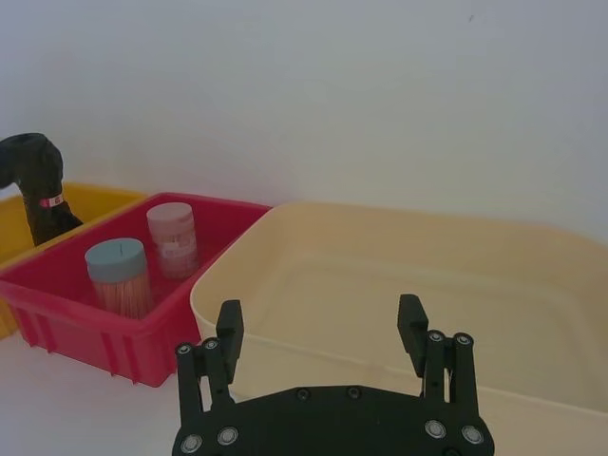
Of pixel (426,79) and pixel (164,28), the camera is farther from pixel (164,28).
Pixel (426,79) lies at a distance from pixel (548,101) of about 11 centimetres.
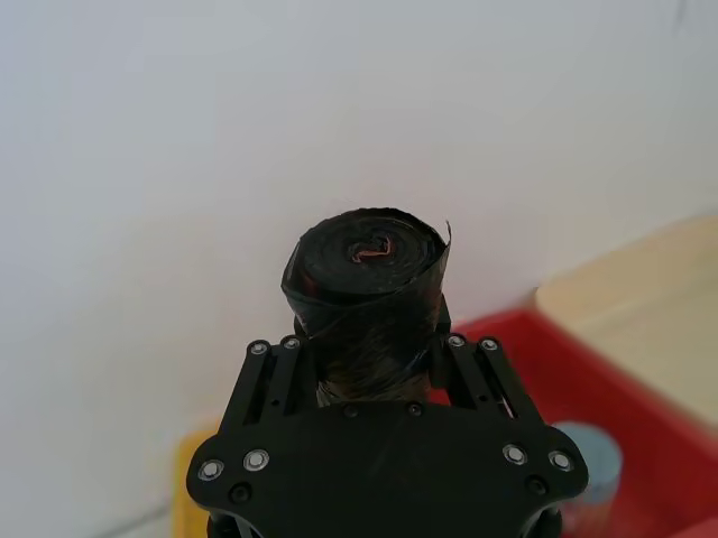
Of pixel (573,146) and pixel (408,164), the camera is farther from pixel (573,146).
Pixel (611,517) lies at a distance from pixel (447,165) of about 31 centimetres.
